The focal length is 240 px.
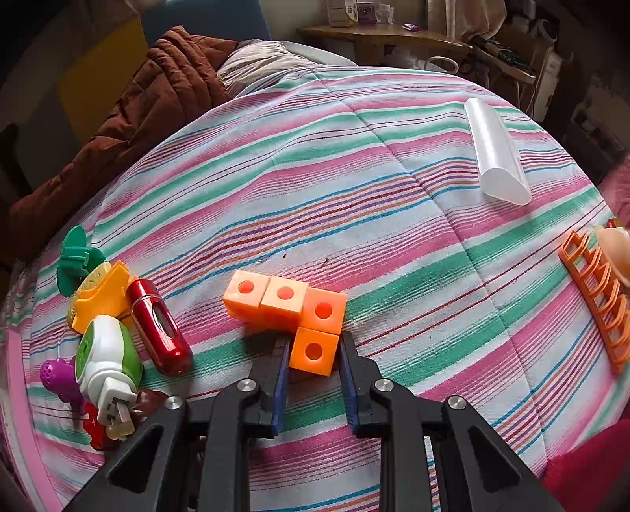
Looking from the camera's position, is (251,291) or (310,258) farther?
(310,258)

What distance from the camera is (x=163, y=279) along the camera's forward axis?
15.7 cm

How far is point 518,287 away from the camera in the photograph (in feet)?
0.388

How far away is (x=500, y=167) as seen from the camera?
13.0 centimetres

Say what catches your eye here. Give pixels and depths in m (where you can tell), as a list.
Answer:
- purple ball (55, 374)
- orange rack (595, 299)
- brown quilt (158, 99): 0.227 m
- green-and-white gadget (106, 355)
- white plastic tube (496, 154): 0.138 m
- red cylinder (160, 331): 0.117 m

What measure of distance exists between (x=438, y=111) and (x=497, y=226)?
0.173 metres

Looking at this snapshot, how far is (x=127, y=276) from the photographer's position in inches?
5.34

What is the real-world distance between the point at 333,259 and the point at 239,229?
71 millimetres

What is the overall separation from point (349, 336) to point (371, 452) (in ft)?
0.206

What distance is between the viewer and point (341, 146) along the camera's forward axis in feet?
0.627

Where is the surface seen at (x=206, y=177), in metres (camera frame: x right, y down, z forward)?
(-0.100, -0.091, 0.199)

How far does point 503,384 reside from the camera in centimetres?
9.5

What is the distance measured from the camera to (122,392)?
0.085 metres

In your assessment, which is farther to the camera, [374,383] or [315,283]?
[315,283]

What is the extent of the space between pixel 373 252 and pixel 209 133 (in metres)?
0.243

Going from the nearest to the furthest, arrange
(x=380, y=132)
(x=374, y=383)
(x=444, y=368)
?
(x=374, y=383), (x=444, y=368), (x=380, y=132)

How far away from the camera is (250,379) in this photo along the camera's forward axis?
80 millimetres

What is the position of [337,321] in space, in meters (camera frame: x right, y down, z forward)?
(0.011, 0.022, 0.112)
